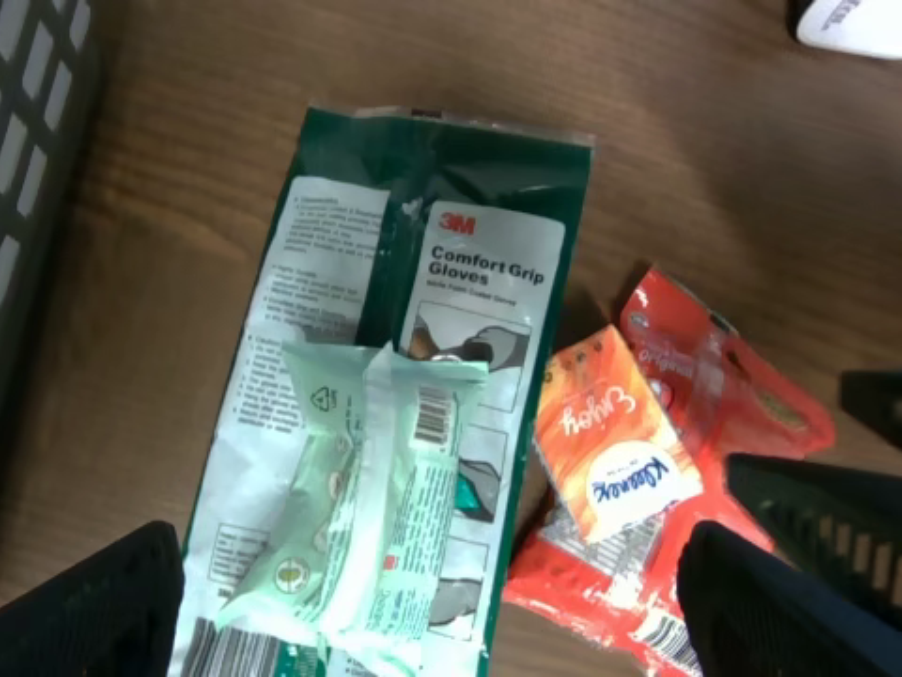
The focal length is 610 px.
> Working up from the photo's lower edge, would the white barcode scanner be met later than the light green packet at pixel <339, 583>?
yes
> Would it be false to say the white barcode scanner is to the left of the light green packet at pixel <339, 583> from the camera's view?
yes
> Coming at the light green packet at pixel <339, 583> from the same side as the white barcode scanner: is that the right or left in the camera image?
right
> After applying np.flipud to the image, which would appear higher, the white barcode scanner or the light green packet at pixel <339, 583>?
the light green packet
> If a torch held at the camera lights two identical objects, which ends up lit more strongly, the light green packet at pixel <339, 583> or the white barcode scanner?
the light green packet
> Suppose the lens is sharp at the distance of the white barcode scanner. Is the light green packet at pixel <339, 583> blurry from being in front of the focus or behind the focus?
in front of the focus
